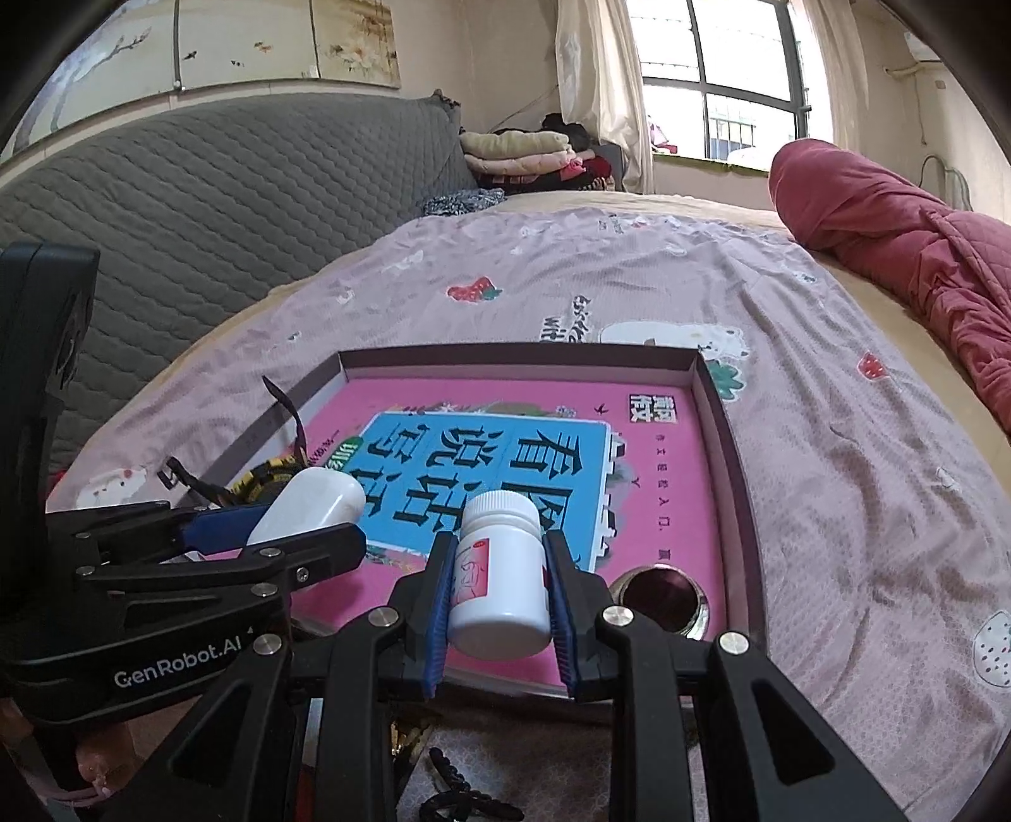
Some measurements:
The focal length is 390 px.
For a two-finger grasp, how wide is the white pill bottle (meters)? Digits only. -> 0.024
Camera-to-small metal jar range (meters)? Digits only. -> 0.108
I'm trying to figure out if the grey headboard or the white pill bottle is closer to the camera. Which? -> white pill bottle
